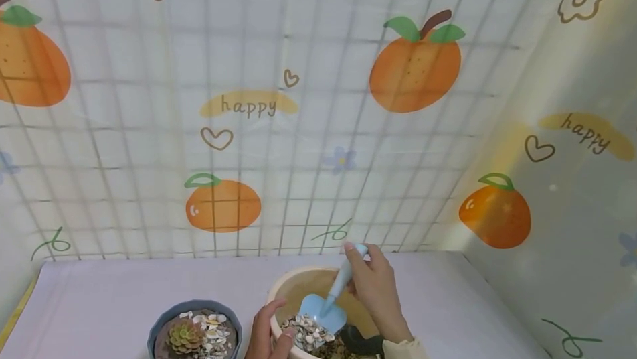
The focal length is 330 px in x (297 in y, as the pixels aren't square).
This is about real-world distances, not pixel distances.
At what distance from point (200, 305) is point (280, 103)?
39.4 centimetres

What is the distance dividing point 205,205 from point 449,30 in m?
0.54

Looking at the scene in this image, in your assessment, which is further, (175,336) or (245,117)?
(245,117)

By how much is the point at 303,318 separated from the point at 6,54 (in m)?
0.61

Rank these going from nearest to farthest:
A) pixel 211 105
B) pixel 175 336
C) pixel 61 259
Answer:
pixel 175 336
pixel 211 105
pixel 61 259

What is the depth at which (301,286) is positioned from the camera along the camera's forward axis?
584mm

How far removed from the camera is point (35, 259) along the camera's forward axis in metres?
0.63

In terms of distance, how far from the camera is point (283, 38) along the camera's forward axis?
1.623ft

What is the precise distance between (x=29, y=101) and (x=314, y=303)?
56.9cm

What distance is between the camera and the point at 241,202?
675mm

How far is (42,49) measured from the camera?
418 millimetres

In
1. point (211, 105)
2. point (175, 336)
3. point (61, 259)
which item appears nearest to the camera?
point (175, 336)

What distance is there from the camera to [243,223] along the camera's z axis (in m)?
0.72

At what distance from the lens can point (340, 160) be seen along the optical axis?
0.65 meters

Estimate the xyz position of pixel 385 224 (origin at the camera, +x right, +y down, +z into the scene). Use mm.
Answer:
(152, 118, 809)

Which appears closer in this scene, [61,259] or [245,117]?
[245,117]

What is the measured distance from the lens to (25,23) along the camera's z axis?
15.58 inches

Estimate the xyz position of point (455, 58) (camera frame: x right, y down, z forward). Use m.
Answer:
(0.213, -0.213, 0.576)

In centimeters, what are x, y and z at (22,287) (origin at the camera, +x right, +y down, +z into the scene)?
(-60.8, 24.7, 59.2)

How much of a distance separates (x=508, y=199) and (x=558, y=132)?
0.564 feet

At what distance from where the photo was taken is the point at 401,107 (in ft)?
1.99

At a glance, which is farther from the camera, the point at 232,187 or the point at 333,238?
the point at 333,238

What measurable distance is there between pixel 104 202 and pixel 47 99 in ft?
0.78
